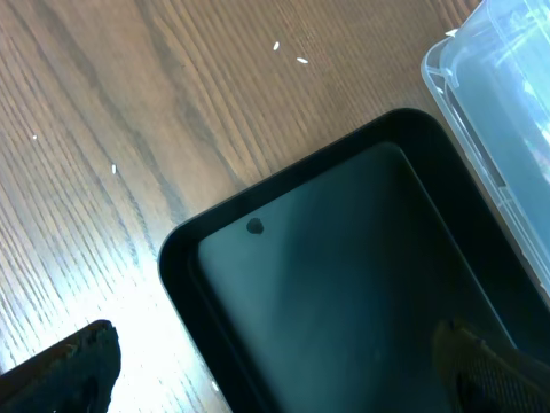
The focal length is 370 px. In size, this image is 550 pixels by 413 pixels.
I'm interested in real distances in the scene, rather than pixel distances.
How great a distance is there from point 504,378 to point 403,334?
0.662ft

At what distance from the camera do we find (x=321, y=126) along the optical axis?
0.265 m

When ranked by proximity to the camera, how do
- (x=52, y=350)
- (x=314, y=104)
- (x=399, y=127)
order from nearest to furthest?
(x=52, y=350)
(x=399, y=127)
(x=314, y=104)

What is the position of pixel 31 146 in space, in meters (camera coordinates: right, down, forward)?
(-0.166, -0.041, 0.251)

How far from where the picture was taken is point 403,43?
27.6 centimetres

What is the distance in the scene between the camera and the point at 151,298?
0.247 metres

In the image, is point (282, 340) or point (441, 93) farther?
point (441, 93)

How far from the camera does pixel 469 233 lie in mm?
249

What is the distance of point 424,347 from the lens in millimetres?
252

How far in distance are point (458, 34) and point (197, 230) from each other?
0.235 m

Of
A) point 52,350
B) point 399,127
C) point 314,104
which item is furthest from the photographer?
point 314,104

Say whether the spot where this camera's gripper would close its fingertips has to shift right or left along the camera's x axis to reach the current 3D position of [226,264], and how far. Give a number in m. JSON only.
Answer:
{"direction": "left", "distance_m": 0.031}

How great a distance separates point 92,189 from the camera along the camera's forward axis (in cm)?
25.1

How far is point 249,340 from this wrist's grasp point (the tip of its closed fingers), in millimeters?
161

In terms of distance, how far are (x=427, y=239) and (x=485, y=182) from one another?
59mm

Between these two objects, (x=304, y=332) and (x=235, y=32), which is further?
(x=235, y=32)

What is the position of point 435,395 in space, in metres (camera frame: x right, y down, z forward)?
(0.109, 0.128, 0.250)

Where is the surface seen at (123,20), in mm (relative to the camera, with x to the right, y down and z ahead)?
(-109, -133, 264)

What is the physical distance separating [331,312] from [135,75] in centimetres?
21.3

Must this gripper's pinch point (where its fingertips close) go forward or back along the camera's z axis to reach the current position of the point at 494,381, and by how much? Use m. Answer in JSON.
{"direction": "back", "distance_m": 0.029}

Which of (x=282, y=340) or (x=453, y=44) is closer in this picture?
(x=282, y=340)

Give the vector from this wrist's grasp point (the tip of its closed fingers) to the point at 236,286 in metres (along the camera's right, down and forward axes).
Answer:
(-0.025, 0.019, 0.153)

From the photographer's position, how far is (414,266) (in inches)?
10.11

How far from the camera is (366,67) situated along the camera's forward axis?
0.272 m

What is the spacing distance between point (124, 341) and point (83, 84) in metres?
0.178

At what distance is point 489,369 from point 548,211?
253mm

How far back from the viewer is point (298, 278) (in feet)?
0.824
